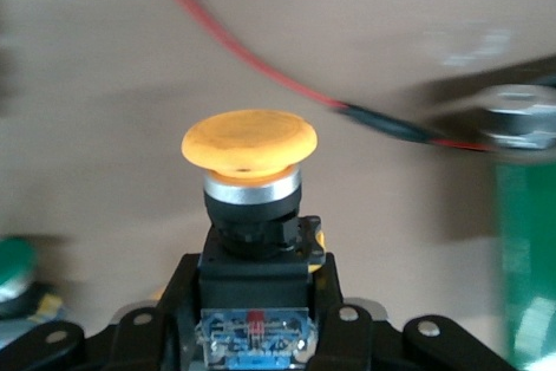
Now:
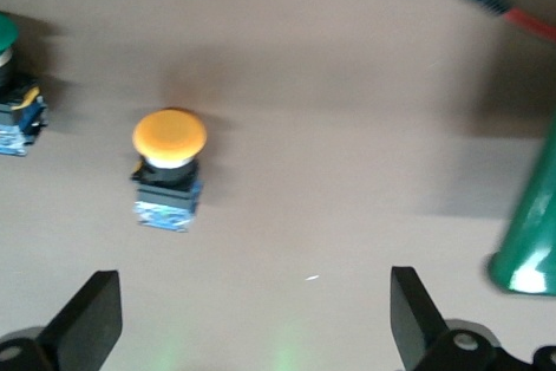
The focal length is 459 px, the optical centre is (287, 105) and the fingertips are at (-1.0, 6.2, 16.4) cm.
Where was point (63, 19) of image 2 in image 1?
[69, 230]
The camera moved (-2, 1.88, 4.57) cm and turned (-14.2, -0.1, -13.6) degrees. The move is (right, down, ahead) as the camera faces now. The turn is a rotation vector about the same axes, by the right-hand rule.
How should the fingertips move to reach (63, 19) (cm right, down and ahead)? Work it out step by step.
In image 1: (69, 230)
Lens distortion: small
Without the rotation = (69, 230) rotated by (14.2, 0.1, 13.6) degrees = (65, 61)
Parallax in y = 61 − 19 = 42 px
Pixels from centre = 61 − 105 = -44 px
Depth = (focal length × move down − pixels from centre × move ahead) ÷ parallax = (459 × 1.88 − (-44) × 4.57) ÷ 42 = (862.92 − (-201.08)) ÷ 42 = 1064 ÷ 42 = 25.3 cm
Right of the camera = (x − centre x) × depth ÷ focal length = (63 − 287) × 25.3 ÷ 459 = -12.3 cm
Down from the camera = (y − centre y) × depth ÷ focal length = (19 − 105) × 25.3 ÷ 459 = -4.7 cm
From the fingertips = (right, down, depth) − fingertips = (-12.3, -4.7, 25.3) − (-1.0, 6.2, 16.4) = (-11.3, -10.9, 8.9) cm
Between the fingers? no
